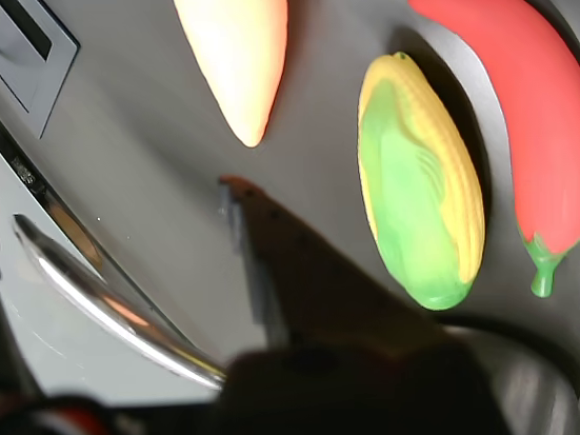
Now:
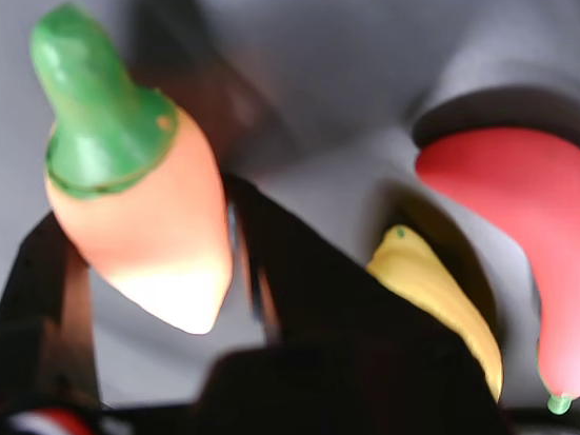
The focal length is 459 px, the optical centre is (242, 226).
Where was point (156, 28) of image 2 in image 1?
out of view
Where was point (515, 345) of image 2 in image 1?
[504, 219]
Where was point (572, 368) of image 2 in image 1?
[539, 196]
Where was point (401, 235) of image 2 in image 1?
[402, 58]
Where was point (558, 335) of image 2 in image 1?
[522, 154]
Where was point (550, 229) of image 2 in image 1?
[492, 35]
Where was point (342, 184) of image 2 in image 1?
[366, 23]
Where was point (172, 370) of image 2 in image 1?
[212, 225]
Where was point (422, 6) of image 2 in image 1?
out of view
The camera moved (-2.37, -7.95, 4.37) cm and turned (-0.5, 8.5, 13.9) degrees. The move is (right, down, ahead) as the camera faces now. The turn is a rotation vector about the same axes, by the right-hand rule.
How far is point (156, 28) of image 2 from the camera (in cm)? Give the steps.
Match in image 1: out of view, so can't triangulate
Estimated depth ≈ 10.5 cm
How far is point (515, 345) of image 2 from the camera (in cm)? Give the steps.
Match in image 1: (504, 219)
Lens distortion: too large to triangulate
Estimated depth ≈ 15.3 cm
